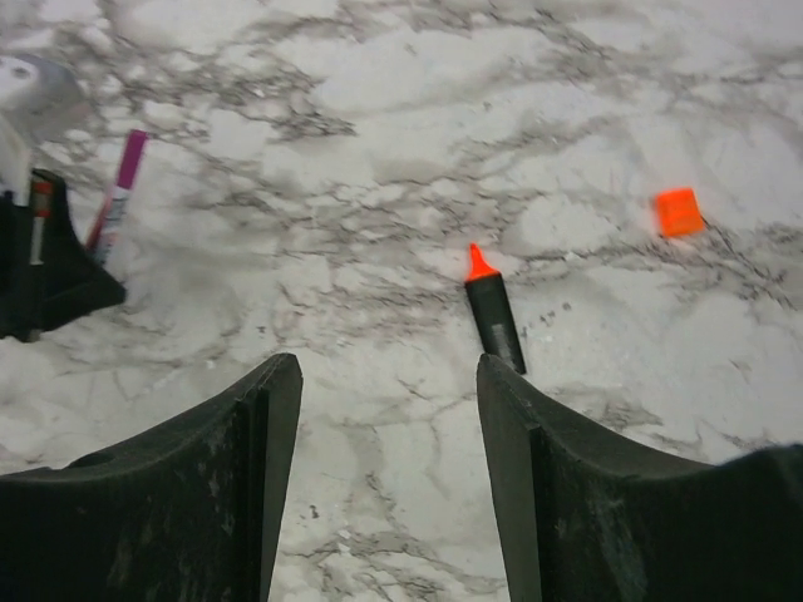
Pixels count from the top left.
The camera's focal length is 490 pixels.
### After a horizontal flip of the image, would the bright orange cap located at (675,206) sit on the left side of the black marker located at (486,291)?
yes

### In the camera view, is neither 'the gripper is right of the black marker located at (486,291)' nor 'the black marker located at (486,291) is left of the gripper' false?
no

